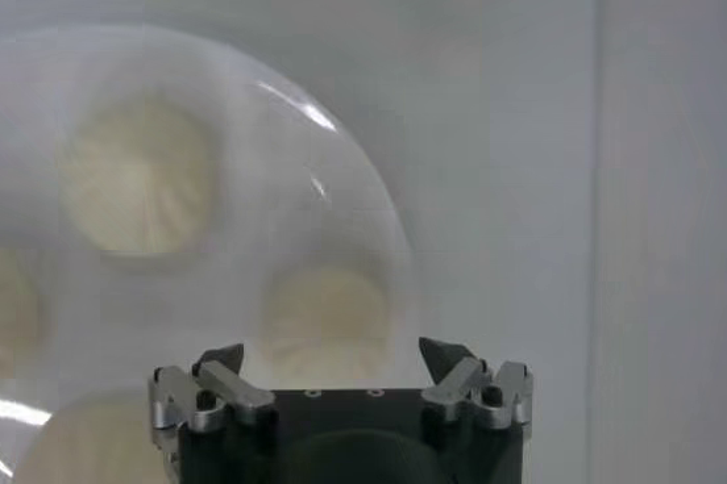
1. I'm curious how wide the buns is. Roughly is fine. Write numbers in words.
three inches
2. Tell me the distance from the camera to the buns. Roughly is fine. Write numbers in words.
ten inches
